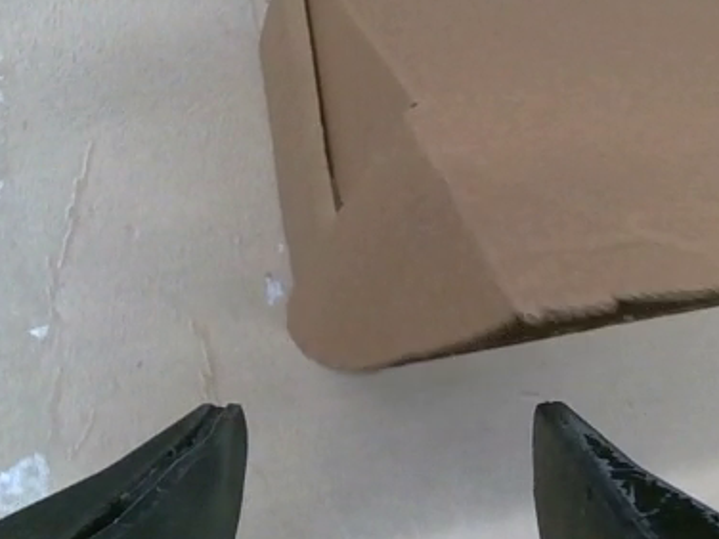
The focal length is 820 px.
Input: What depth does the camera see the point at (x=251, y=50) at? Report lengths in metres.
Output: 0.248
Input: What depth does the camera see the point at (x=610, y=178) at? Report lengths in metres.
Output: 0.118
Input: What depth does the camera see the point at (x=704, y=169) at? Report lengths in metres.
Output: 0.123
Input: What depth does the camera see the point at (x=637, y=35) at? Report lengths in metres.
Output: 0.168
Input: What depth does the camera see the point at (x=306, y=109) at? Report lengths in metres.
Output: 0.195
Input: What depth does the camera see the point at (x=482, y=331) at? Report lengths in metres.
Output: 0.102
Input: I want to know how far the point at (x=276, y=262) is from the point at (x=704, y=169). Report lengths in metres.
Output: 0.145
